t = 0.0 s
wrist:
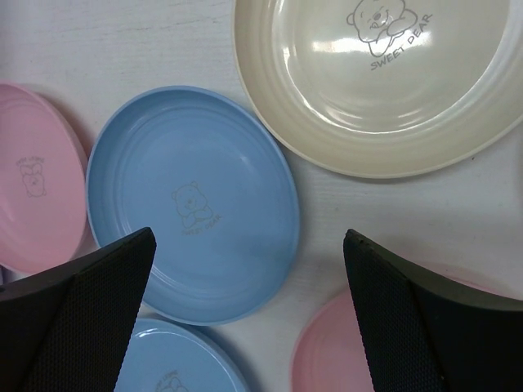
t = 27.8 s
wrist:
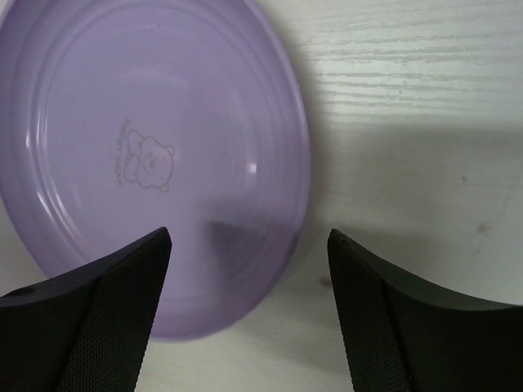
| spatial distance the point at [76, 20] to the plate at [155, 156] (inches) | 3.4 |
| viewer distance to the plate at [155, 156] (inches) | 7.0 |
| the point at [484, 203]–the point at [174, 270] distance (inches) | 6.4 |
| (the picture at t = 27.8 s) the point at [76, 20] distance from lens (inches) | 6.8 |
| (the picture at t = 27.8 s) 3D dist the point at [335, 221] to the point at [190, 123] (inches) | 3.5 |
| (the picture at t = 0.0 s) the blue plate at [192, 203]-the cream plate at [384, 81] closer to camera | cream plate |
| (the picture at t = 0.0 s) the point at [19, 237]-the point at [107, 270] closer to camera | point at [107, 270] |
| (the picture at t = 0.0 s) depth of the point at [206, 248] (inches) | 11.2 |
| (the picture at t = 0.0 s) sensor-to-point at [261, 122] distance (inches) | 9.0 |
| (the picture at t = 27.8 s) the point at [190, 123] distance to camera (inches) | 6.6 |
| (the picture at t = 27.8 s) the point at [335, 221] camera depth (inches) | 6.0 |
